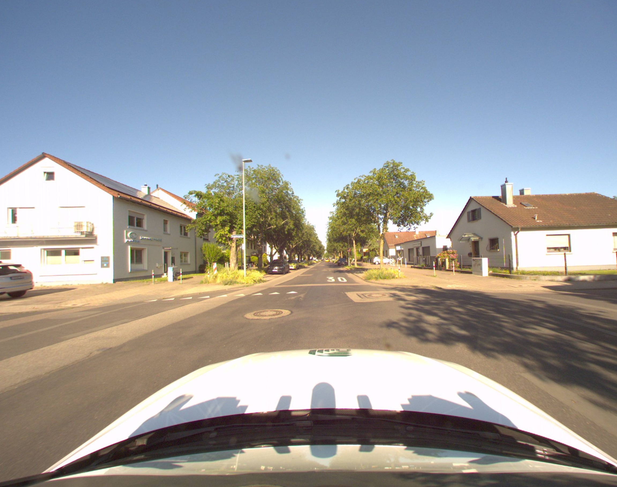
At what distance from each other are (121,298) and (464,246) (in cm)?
2516

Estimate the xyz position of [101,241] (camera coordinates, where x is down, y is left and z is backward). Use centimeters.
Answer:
(-11, 1419, -1901)

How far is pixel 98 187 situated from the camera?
18909 mm

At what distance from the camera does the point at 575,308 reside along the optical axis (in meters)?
6.07

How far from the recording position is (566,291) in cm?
915

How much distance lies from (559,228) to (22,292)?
104ft

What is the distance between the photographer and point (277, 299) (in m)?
9.58

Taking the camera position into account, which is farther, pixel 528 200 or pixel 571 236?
pixel 528 200

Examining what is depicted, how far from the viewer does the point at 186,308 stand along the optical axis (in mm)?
8720

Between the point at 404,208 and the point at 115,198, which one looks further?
the point at 115,198

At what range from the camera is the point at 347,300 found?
8.79 metres

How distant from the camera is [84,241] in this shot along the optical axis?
1905 cm

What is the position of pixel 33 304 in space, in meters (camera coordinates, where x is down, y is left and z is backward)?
(2.58, 11.69, -11.90)

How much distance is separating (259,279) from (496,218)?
1767 centimetres

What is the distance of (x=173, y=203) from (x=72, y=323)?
27.3 meters

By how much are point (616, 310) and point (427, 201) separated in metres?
11.9

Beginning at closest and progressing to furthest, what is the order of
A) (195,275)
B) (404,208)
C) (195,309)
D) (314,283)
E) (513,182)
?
(195,309) → (314,283) → (404,208) → (513,182) → (195,275)

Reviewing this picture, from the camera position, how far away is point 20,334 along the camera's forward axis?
21.4 feet

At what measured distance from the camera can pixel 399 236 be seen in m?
52.8

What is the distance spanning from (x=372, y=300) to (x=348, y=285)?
503 centimetres

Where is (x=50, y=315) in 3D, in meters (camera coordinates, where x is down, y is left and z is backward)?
(2.33, 8.33, -9.00)

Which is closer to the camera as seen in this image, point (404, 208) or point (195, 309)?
point (195, 309)

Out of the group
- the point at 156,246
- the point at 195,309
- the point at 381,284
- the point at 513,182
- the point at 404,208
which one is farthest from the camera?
the point at 156,246
